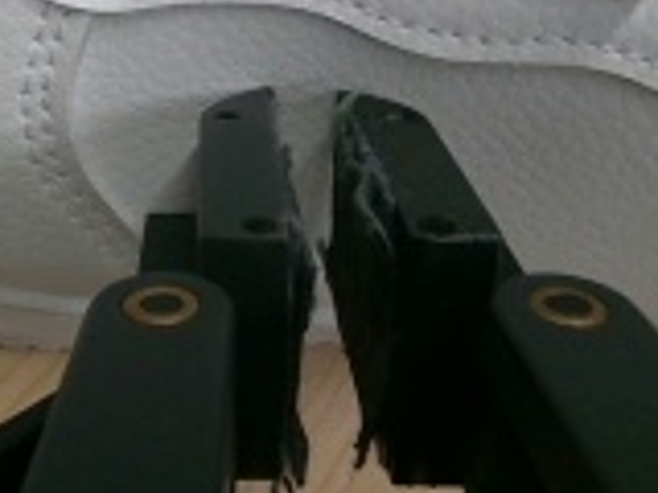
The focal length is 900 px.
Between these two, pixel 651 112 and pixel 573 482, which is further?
pixel 651 112

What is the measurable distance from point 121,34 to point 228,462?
0.179ft

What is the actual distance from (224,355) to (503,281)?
0.091 ft

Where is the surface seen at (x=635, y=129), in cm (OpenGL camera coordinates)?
(3.7, 1.5, -11.4)

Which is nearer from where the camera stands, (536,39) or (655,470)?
(655,470)

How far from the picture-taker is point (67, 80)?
9.8cm

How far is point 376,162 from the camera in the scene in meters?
0.093

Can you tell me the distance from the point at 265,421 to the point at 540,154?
55 mm

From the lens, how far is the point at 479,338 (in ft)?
0.272

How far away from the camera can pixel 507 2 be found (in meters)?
0.105

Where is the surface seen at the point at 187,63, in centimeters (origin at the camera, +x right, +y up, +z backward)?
(-1.7, 2.2, -10.3)

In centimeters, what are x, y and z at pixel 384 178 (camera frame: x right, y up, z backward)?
(0.5, 0.7, -9.1)

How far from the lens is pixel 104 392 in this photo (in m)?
0.064

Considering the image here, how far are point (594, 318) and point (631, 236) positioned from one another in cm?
5.2

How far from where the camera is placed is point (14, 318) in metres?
0.120

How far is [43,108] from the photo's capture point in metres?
0.099

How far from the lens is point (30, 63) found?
0.096 metres

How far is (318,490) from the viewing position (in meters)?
0.160

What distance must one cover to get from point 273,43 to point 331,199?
0.021 metres

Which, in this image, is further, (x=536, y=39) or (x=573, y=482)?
(x=536, y=39)

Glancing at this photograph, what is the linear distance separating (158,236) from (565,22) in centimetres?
5.4
